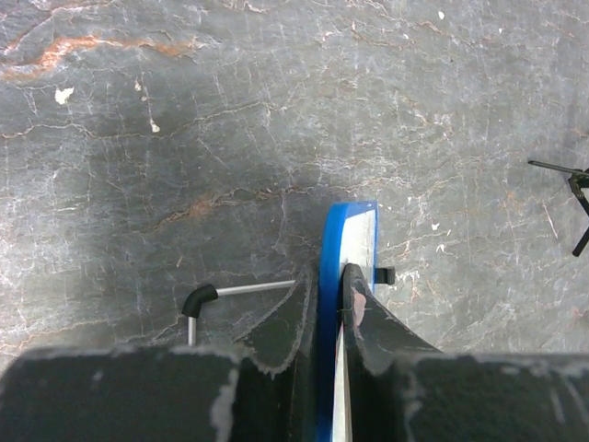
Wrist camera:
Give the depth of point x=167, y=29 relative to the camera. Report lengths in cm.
25.1 centimeters

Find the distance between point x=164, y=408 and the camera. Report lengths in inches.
1.3 inches

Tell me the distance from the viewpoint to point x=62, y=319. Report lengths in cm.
23.6 centimeters

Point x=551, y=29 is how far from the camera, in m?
0.465 meters

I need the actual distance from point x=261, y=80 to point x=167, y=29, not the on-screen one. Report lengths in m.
0.066 meters

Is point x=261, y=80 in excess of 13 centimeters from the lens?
Yes

